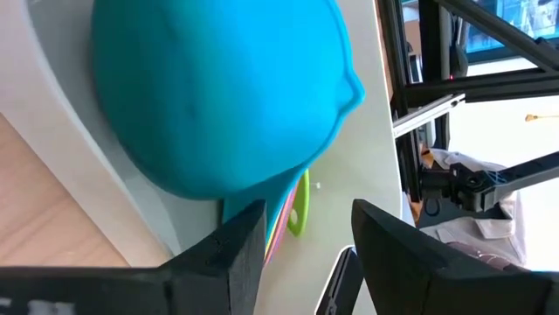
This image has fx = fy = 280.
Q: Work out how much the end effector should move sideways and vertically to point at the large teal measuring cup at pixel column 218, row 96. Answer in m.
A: left: 0.027, up: 0.046
